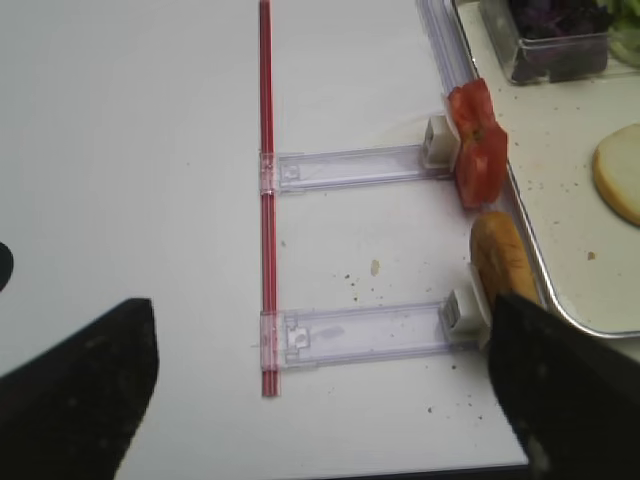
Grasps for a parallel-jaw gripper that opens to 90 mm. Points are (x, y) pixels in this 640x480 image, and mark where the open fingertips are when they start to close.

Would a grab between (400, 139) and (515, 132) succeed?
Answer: Yes

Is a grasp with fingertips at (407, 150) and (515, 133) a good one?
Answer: Yes

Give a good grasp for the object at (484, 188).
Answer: [[434, 105], [512, 187]]

